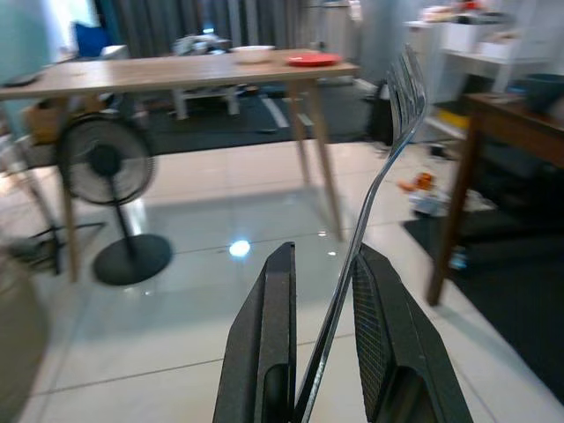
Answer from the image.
Input: Work out which of the flat red plate at (314,60) and the spot at (436,356) is closer to the camera. Answer in a sentence.
Output: The spot at (436,356) is closer to the camera.
Input: Work out which of the spot at (203,77) and the spot at (316,130) is closer to the camera. Answer in a sentence.
Output: The spot at (203,77) is closer to the camera.
Input: Work out which of the spot at (65,388) and the long light wooden table at (158,76) is closer to the camera. Answer in a sentence.
Output: The spot at (65,388) is closer to the camera.
